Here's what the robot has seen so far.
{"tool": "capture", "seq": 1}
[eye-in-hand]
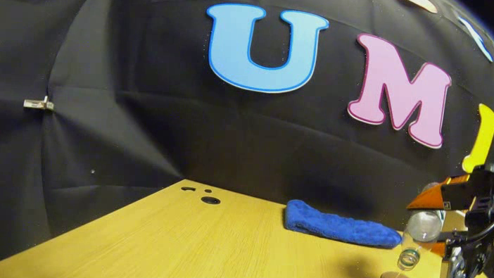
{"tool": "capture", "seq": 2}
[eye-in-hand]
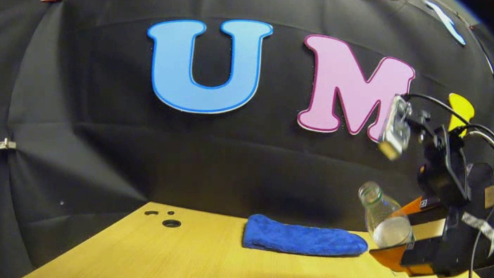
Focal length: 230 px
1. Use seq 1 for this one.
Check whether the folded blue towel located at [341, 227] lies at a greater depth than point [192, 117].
no
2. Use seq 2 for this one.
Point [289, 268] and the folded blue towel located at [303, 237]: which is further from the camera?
The folded blue towel located at [303, 237] is the more distant one.
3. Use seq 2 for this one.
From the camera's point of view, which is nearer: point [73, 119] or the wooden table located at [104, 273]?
The wooden table located at [104, 273], by the look of it.
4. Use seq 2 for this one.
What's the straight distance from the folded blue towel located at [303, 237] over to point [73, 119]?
Just about 84.7 centimetres.
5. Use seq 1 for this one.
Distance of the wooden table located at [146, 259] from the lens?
25.2 centimetres, roughly.
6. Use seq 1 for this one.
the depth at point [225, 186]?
Around 70.1 centimetres.
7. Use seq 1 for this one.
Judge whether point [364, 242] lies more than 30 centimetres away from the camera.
yes
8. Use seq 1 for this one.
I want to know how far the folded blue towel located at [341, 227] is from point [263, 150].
About 33.9 centimetres, straight-line.
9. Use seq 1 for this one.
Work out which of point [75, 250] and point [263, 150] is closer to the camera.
Point [75, 250] is the nearer one.
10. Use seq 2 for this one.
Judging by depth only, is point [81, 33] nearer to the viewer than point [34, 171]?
no
